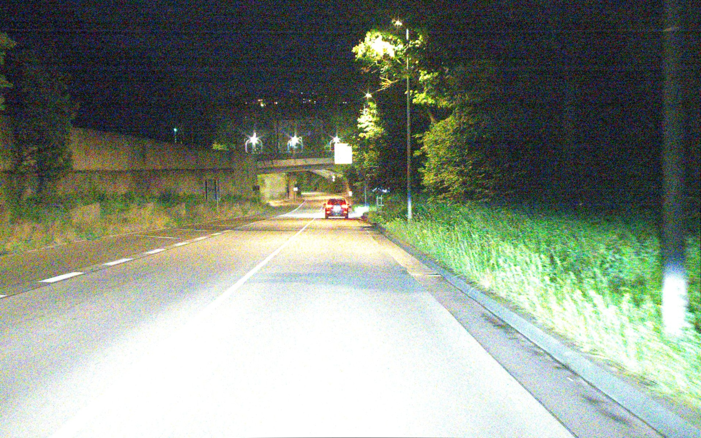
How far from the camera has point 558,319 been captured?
517 inches

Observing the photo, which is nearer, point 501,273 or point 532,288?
point 532,288

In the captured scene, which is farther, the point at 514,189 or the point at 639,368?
the point at 514,189

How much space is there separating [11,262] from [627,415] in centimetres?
2231

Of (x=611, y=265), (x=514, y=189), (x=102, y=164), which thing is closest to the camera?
(x=611, y=265)

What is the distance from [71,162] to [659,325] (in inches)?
1454

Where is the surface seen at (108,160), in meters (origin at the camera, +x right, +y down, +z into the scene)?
(-11.99, -2.71, 62.70)

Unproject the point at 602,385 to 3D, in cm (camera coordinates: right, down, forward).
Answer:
(203, 136, 997)

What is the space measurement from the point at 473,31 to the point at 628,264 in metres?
19.0

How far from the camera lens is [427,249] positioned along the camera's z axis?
110 ft

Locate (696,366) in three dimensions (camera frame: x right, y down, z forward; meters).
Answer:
(2.39, 1.04, 8.60)

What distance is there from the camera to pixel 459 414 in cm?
905

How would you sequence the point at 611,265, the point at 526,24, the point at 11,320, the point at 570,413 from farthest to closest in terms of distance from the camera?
the point at 526,24
the point at 611,265
the point at 11,320
the point at 570,413

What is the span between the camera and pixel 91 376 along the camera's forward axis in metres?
10.7

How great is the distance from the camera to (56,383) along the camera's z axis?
1025 centimetres

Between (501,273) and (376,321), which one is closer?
(376,321)

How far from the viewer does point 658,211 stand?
63.0 feet

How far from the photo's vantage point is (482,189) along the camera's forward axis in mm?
34814

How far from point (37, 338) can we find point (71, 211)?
3230 cm

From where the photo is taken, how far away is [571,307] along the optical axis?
1336cm

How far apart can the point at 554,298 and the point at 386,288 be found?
7.60 metres

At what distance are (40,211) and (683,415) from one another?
36.3 meters

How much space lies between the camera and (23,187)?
4475cm
